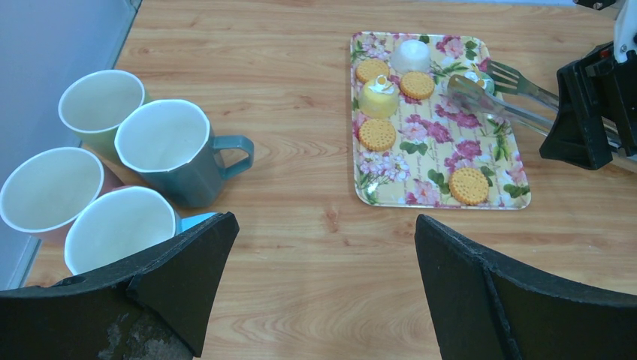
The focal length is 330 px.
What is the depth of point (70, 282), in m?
0.073
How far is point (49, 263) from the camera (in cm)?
34.5
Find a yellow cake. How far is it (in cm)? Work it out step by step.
Location: (378, 93)
Opposite edges: (364, 84), (393, 113)
Apparent size = sqrt((393 - 364)^2 + (113 - 84)^2) = 41 px
True size: about 5.5 cm
Depth = focal length * true size / apparent size = 330 * 5.5 / 41 = 44.3 cm
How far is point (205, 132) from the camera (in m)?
0.308
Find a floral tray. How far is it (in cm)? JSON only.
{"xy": [450, 139], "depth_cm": 43.2}
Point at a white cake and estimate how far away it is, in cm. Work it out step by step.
Location: (410, 56)
Opposite edges: (391, 56), (430, 56)
Apparent size = 430 - 391 = 39 px
True size: about 5.5 cm
Depth = focal length * true size / apparent size = 330 * 5.5 / 39 = 46.5 cm
